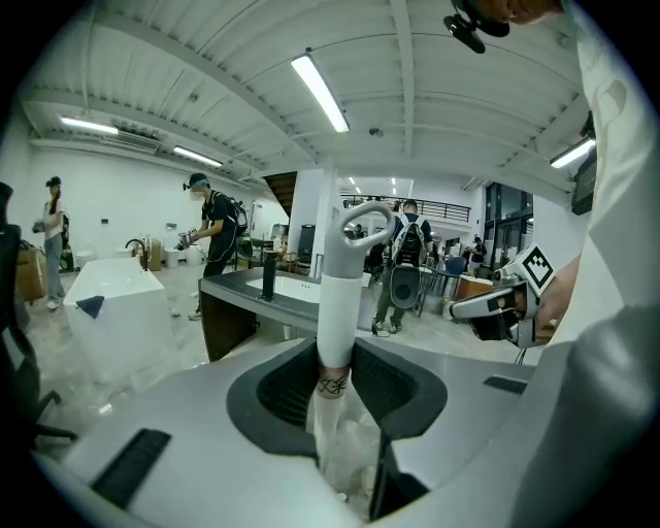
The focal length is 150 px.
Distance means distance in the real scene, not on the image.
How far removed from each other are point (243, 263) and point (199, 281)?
3.476 meters

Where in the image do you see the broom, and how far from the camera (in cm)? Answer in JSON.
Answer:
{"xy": [338, 298], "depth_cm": 8.5}

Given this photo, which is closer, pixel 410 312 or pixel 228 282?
pixel 228 282

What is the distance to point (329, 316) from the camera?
0.088 meters

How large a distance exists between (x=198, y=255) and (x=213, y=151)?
269.5 cm

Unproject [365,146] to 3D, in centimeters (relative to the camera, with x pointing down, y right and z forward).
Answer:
(-220.7, 65.0, 248.3)

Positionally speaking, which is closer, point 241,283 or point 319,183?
point 241,283

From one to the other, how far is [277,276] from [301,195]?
3094 mm

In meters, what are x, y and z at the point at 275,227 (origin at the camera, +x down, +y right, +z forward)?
(-1.139, -1.712, 4.605)

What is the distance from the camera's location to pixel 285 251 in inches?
124.95

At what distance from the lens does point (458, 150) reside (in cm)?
180.6

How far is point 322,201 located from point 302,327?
9.570 ft

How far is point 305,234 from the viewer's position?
3.558 m

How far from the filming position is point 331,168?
9.632ft

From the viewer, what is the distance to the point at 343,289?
0.084 m

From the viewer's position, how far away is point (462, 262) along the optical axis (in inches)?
106.19

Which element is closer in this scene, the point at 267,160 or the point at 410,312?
the point at 410,312

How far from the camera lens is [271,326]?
1220 mm
